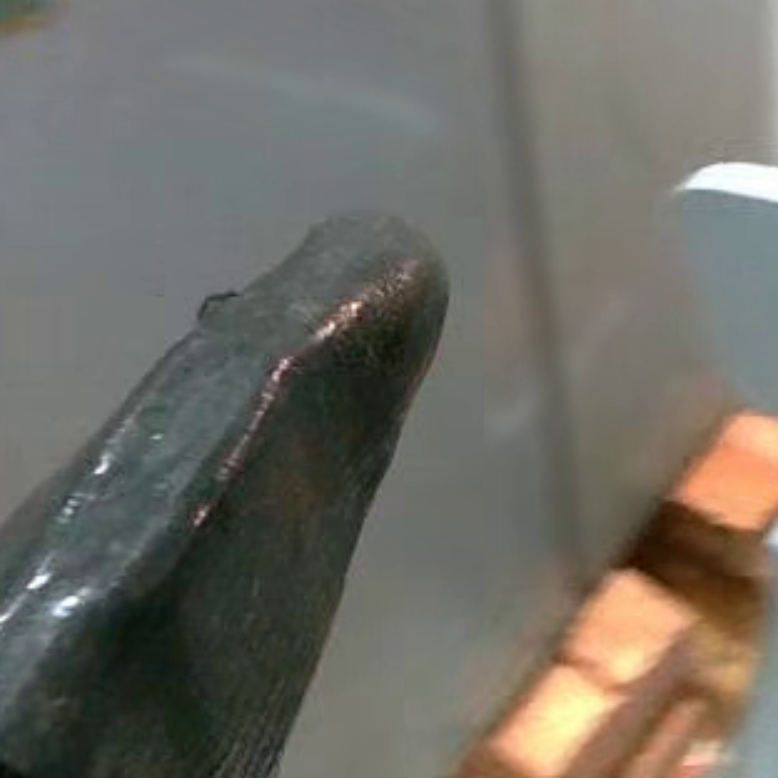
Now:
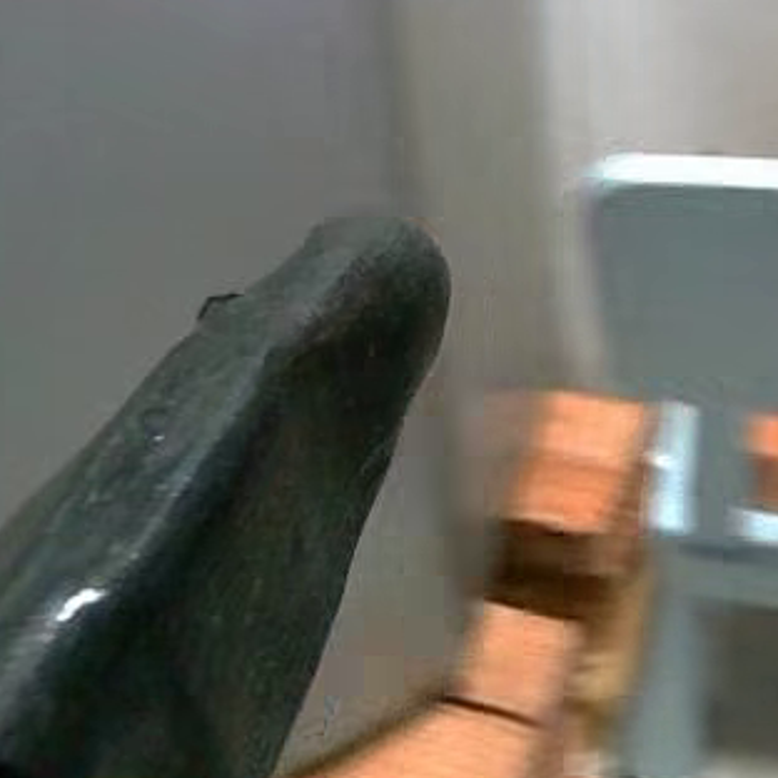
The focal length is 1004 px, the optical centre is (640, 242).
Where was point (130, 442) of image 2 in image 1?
on the gripper
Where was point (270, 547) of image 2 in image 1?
on the gripper
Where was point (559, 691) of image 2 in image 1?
[661, 673]
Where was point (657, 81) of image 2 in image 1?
out of view
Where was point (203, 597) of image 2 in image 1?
on the gripper
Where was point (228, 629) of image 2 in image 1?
on the gripper
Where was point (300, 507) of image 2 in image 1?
on the gripper
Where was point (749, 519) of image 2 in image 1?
out of view
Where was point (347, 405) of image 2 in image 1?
on the gripper
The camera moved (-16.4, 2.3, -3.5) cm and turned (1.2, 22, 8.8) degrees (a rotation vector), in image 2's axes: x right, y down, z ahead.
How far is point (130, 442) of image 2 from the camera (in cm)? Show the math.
Match in image 1: it moves with the camera, so can't triangulate
Depth ≈ 6.4 cm
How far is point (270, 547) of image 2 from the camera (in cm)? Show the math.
Match in image 1: it moves with the camera, so can't triangulate
Depth ≈ 6.9 cm
